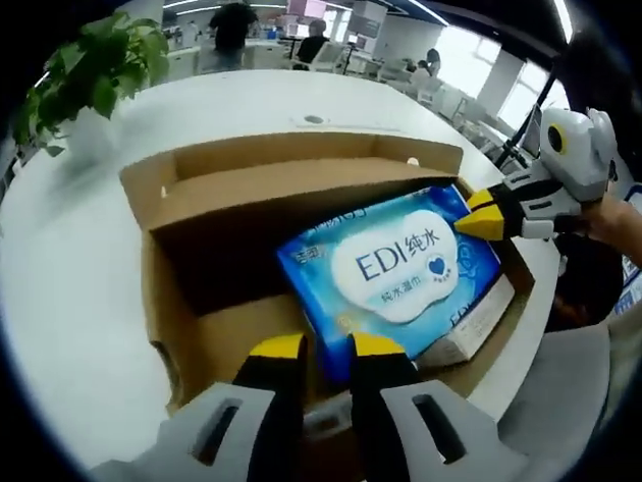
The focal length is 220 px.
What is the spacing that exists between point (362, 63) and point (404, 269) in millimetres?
4375

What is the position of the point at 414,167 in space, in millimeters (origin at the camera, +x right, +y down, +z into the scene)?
(114, -90, 236)

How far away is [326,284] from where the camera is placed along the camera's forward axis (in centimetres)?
13.7

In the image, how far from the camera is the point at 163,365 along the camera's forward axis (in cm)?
6.6

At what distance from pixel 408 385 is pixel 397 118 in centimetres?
65.9

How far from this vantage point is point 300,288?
13.4cm

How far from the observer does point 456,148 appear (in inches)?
8.19

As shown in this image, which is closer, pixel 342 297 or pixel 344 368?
pixel 344 368

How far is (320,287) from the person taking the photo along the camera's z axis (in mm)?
136

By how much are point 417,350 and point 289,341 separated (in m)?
0.09

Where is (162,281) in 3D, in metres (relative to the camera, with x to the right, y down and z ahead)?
(-0.086, 0.022, 0.093)

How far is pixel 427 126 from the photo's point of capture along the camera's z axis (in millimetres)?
575

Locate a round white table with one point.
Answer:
(65, 271)

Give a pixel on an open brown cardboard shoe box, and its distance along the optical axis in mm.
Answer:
[249,200], 119 mm

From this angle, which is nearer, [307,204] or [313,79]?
[307,204]

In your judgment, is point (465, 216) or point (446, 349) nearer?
point (446, 349)

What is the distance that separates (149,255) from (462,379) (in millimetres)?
197

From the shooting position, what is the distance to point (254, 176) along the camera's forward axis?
0.19 m

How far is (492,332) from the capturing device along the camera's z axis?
4.97 inches
